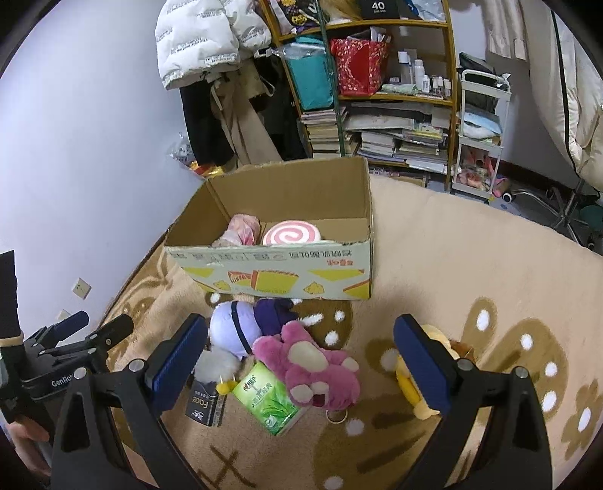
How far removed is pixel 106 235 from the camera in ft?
2.847

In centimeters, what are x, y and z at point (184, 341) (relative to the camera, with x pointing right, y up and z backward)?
(-4.8, -3.8, -8.2)

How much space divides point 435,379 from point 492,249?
1.030 ft

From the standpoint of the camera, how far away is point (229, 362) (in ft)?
0.792

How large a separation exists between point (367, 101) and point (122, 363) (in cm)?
116.0

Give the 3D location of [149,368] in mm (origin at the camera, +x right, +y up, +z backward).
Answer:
(-55, -43, -63)

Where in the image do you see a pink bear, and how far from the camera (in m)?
[312,365], 0.207 m

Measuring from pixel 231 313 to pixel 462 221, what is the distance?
1.210 ft

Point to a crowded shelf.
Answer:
(377, 94)

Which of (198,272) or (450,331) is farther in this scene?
(198,272)

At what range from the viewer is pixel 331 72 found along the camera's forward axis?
2.288ft

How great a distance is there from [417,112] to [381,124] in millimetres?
179

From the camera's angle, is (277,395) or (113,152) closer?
(277,395)

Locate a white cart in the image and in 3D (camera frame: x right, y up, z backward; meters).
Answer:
(479, 132), at (0.671, 0.444, -0.597)

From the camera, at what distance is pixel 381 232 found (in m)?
0.335

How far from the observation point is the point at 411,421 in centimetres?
17.5

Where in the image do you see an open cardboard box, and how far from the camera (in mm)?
(271,274), 254 mm

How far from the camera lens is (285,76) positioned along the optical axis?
3.027 feet

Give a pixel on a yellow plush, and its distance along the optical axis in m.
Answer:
(408,389), 0.180 m

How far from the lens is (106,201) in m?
0.826

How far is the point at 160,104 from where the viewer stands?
0.871 meters

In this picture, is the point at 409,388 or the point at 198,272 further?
the point at 198,272

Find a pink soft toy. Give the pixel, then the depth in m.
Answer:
(241, 234), 0.342 m
